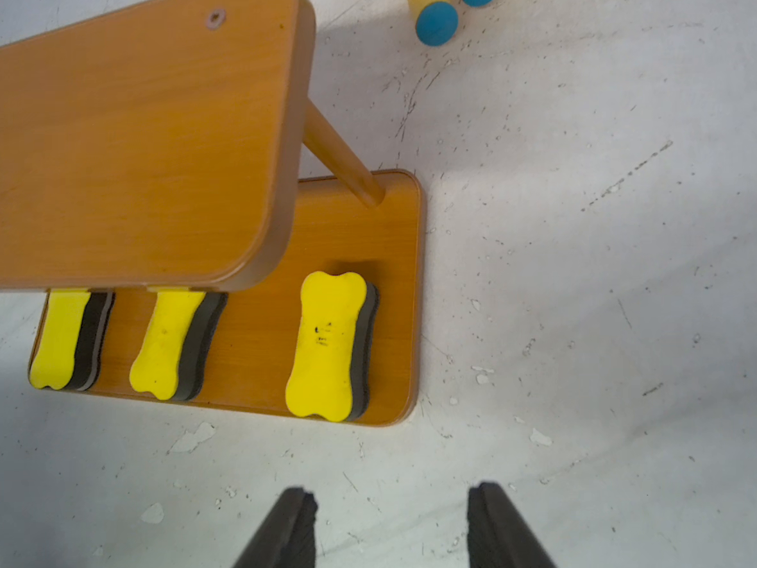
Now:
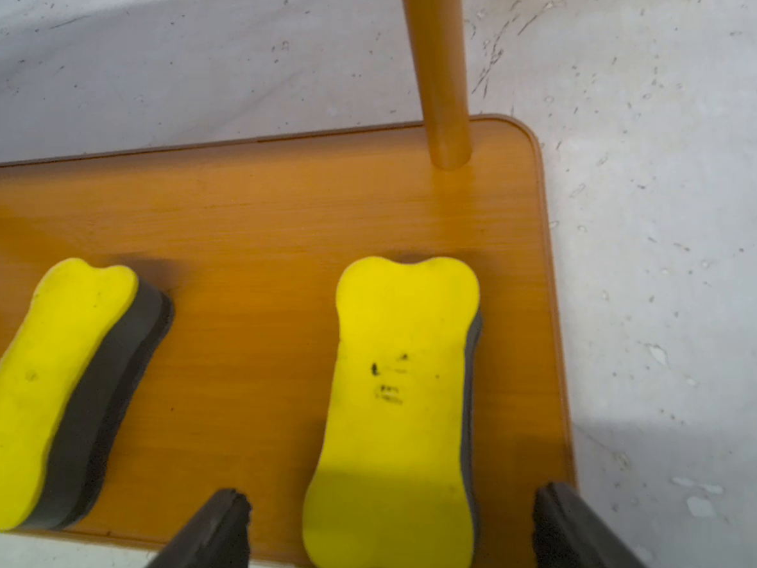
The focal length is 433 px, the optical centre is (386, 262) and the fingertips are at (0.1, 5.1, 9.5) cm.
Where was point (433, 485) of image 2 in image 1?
[337, 380]
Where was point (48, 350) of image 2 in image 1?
[169, 319]
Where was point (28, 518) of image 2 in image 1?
[173, 396]
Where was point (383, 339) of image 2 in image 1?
[320, 315]
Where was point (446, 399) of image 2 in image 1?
[346, 344]
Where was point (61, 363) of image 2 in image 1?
[176, 326]
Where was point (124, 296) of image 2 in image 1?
[201, 293]
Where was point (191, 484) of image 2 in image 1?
[243, 380]
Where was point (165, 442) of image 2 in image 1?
[229, 361]
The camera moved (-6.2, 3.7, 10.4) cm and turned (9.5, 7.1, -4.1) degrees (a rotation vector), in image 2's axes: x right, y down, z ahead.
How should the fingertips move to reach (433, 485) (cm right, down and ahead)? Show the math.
Same point in image 1: (337, 380)
Lens distortion: small
Without the rotation = (337, 380) rotated by (-9.5, -7.1, 4.1) degrees = (265, 459)
Parallax in x = 265 - 433 = -168 px
Pixels from centre = 265 - 386 = -121 px
Depth = (focal length * move right - pixels from centre * move ahead) / parallax = (433 * (-6.2) - (-121) * 10.4) / (-168) = (-2684.6 - (-1258.4)) / (-168) = -1426.2 / (-168) = 8.5 cm
Right of the camera ~ 0.9 cm
Down from the camera ~ 4.1 cm
Offset = (right, down, depth) - fingertips = (0.9, 4.1, 8.5) - (0.1, 5.1, 9.5) = (0.8, -1.0, -1.0) cm
Between the fingers? maybe
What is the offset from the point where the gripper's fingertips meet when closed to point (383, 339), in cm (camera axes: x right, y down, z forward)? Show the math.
Same point in image 1: (320, 315)
Lens distortion: small
Without the rotation = (320, 315) rotated by (-9.5, -7.1, 4.1) degrees = (254, 385)
Parallax in x = 254 - 383 = -129 px
Pixels from centre = 254 - 386 = -132 px
Depth = (focal length * move right - pixels from centre * move ahead) / parallax = (433 * (-6.2) - (-132) * 10.4) / (-129) = (-2684.6 - (-1372.8)) / (-129) = -1311.8 / (-129) = 10.2 cm
Right of the camera = (x - centre x) * depth / focal length = (383 - 386) * 10.2 / 433 = -0.1 cm
Down from the camera = (y - centre y) * depth / focal length = (339 - 262) * 10.2 / 433 = 1.8 cm
Offset = (right, down, depth) - fingertips = (-0.1, 1.8, 10.2) - (0.1, 5.1, 9.5) = (-0.2, -3.3, 0.7) cm
Between the fingers? no
